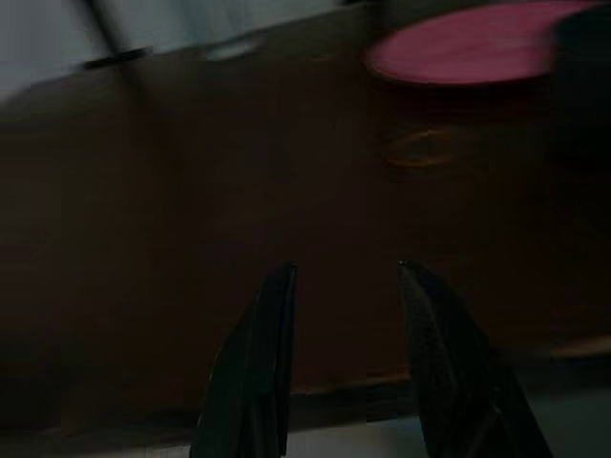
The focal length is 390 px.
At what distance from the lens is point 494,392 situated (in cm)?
6.8

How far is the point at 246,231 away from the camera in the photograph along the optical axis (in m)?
0.247

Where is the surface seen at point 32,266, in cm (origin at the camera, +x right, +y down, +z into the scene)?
(-18.9, 2.8, 27.1)

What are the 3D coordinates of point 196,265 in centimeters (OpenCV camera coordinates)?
(-6.5, 2.3, 23.2)

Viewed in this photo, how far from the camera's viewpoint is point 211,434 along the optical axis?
0.214 feet

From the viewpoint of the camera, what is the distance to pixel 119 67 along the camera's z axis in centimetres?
69.2

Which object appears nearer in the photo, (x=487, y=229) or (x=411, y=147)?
(x=487, y=229)

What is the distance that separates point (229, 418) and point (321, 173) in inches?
9.00

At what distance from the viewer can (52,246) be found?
0.284 m

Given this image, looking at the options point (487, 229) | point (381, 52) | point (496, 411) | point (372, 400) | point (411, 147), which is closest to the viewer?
point (496, 411)

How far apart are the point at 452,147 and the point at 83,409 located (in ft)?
0.844

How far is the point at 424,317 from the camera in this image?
0.275 feet

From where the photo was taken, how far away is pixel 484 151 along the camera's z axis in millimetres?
252

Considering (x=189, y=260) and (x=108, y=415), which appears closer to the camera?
(x=108, y=415)

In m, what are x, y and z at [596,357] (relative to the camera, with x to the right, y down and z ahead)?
(0.110, 0.050, 0.148)

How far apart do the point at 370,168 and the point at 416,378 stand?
19.7 cm

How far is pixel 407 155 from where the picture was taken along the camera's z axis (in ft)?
0.890

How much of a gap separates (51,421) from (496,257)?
0.218 m

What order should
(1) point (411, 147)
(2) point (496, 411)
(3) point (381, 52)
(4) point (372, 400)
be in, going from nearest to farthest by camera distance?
1. (2) point (496, 411)
2. (4) point (372, 400)
3. (1) point (411, 147)
4. (3) point (381, 52)

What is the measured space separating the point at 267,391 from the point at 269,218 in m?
0.190

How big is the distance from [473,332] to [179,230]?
0.732 feet

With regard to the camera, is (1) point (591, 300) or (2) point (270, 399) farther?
(1) point (591, 300)

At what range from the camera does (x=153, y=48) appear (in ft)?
2.269
